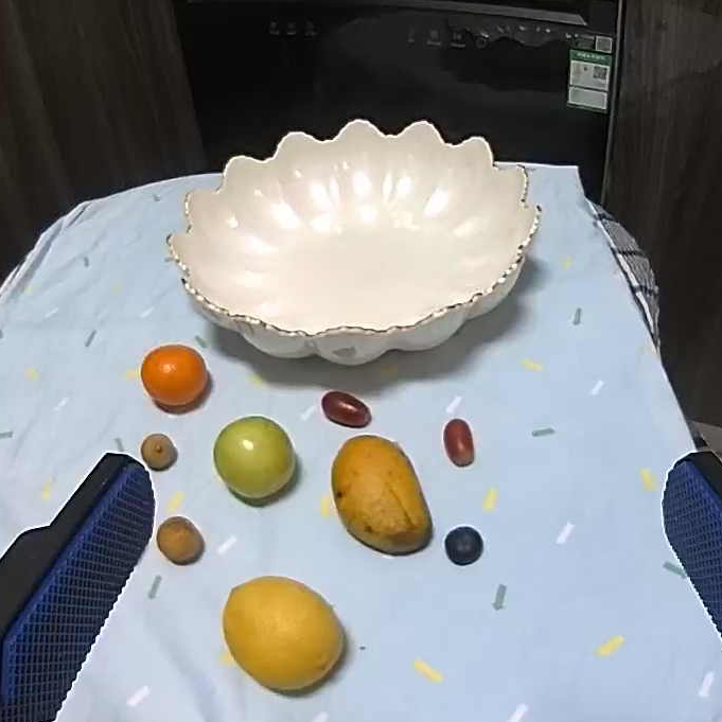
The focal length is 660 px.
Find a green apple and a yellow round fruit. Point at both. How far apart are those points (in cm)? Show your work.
Green apple: at (252, 452), depth: about 35.7 cm
Yellow round fruit: at (282, 634), depth: about 26.2 cm
Gap across the image: about 6.9 cm
Depth gap = 35.7 - 26.2 = 9.5 cm
Distance = sqrt(gap across the image^2 + depth gap^2) = sqrt(6.9^2 + 9.5^2) = 11.7 cm
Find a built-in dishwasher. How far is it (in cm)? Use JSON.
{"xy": [471, 36], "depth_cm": 66.7}
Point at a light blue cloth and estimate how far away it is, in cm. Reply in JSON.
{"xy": [547, 706], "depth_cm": 26.0}
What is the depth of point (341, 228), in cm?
58.4
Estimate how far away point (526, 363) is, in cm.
44.6
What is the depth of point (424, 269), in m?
0.531
